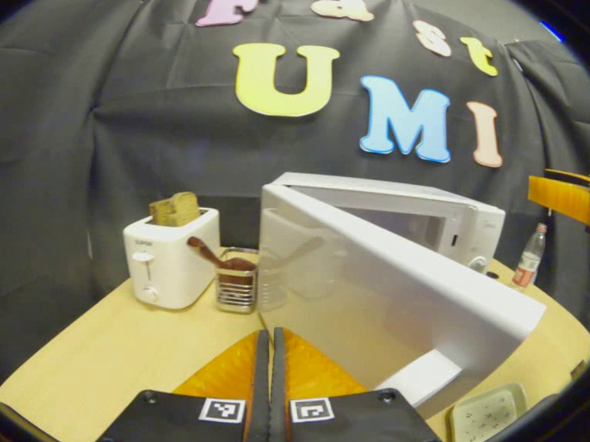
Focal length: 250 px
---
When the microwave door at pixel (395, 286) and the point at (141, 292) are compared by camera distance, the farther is the point at (141, 292).
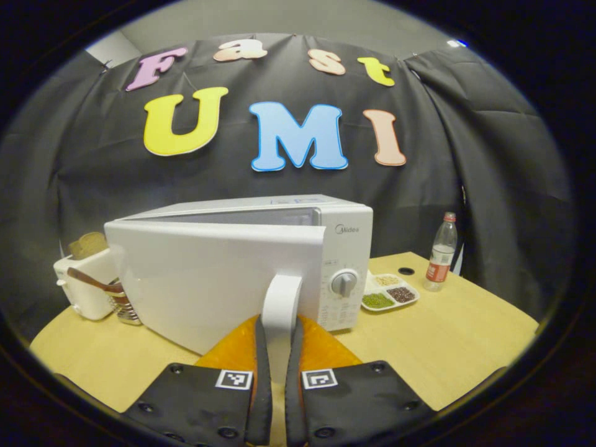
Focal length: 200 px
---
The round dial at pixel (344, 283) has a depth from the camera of 11.4 inches.
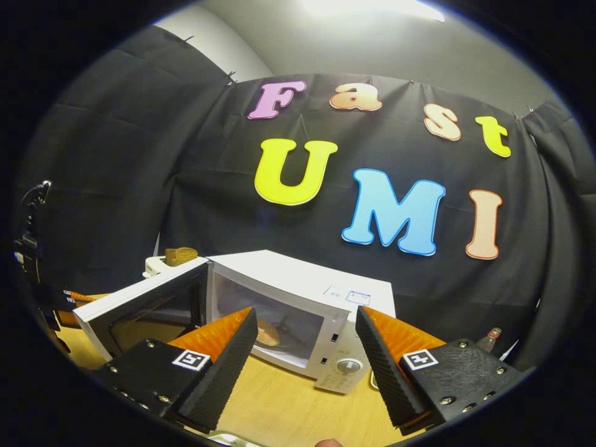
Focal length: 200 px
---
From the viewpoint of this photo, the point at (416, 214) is 23.6 inches away.
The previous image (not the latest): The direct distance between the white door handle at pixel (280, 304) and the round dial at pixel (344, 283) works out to 7.8 inches.
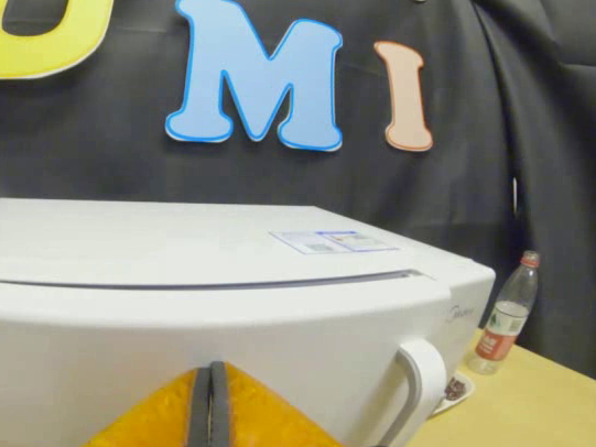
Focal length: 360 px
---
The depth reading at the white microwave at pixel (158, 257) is 7.3 inches.
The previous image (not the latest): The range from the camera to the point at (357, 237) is 26.2 inches.
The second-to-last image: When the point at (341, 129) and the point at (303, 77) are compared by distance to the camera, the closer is the point at (341, 129).
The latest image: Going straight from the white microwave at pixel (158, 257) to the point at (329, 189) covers 21.6 inches.
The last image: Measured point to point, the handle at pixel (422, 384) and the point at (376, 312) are 2.1 inches apart.
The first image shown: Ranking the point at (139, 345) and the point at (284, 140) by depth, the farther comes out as the point at (284, 140).
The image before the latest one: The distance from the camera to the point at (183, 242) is 34.2 inches.
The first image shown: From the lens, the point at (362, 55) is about 25.9 inches away.
